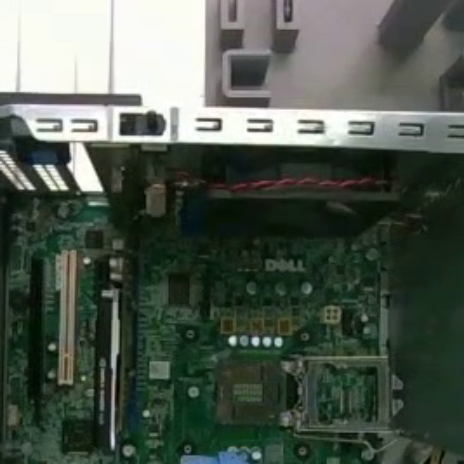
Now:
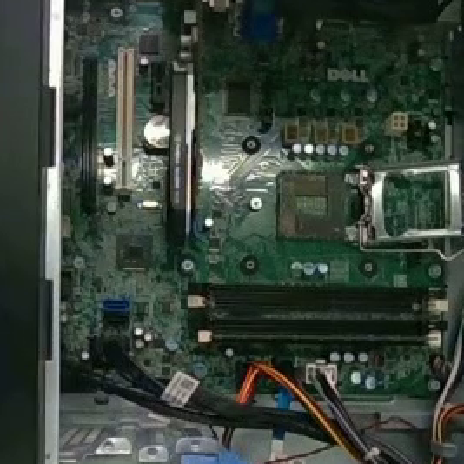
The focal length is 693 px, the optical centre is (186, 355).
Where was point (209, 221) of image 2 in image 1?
[147, 410]
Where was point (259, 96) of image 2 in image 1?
[199, 287]
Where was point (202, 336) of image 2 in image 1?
out of view
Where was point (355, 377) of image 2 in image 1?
out of view
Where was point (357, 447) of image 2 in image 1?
out of view
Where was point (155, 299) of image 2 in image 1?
out of view
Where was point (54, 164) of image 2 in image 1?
out of view
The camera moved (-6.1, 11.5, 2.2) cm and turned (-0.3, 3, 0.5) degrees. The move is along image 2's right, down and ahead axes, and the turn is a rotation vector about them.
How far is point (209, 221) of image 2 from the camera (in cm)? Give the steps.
In image 1: (147, 410)
Lens distortion: small
Corrected for the turn = (147, 410) rotated by (0.3, -3, -0.5) degrees = (111, 407)
Parallax in y = 407 - 221 = 186 px
Pixels from centre = 407 - 355 = 52 px
Depth = (focal length * move down - pixels from centre * move ahead) / parallax = (693 * 11.5 - 52 * 2.2) / 186 = (7969.5 - 114.4) / 186 = 7855.1 / 186 = 42.2 cm
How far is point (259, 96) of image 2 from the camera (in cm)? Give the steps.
In image 1: (199, 287)
Lens distortion: small
Corrected for the turn = (199, 287) rotated by (0.3, -3, -0.5) degrees = (162, 283)
Parallax in y = 283 - 96 = 187 px
Pixels from centre = 283 - 355 = -72 px
Depth = (focal length * move down - pixels from centre * move ahead) / parallax = (693 * 11.5 - (-72) * 2.2) / 187 = (7969.5 - (-158.4)) / 187 = 8127.9 / 187 = 43.5 cm
